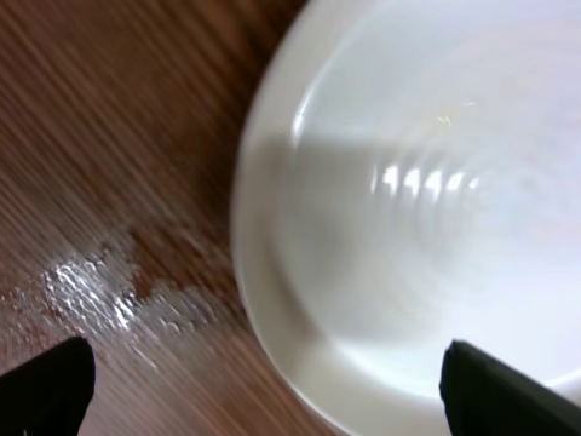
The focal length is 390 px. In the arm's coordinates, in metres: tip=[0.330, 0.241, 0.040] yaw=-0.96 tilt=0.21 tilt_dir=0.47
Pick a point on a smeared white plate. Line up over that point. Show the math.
Smeared white plate: at (444, 187)
Where the gripper would land: (261, 286)
Offset right in the image ≈ 0.062 m
Offset up in the image ≈ 0.035 m
Image right, in the arm's axes = (cos(yaw), sin(yaw)) = (cos(-0.96), sin(-0.96)) = (0.574, -0.819)
Image up, in the arm's axes = (-sin(yaw), cos(yaw)) = (0.819, 0.574)
Move = offset right × image right + offset up × image up = 0.062 × (0.574, -0.819) + 0.035 × (0.819, 0.574) = (0.064, -0.031) m
Goal = tip + move = (0.330, 0.241) + (0.064, -0.031) = (0.394, 0.210) m
Length of the move = √(0.064² + (-0.031)²) = 0.071 m
Lined up before moving (within 0.02 m)? 0.071 ≥ 0.02, so no
